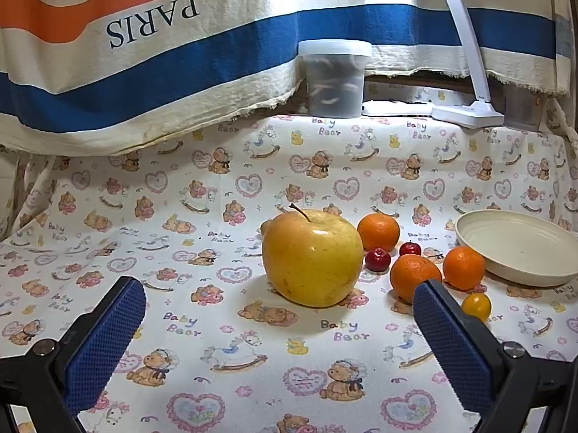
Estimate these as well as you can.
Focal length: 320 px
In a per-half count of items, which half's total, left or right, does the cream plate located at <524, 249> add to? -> right
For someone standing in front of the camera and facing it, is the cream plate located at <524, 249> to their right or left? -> left
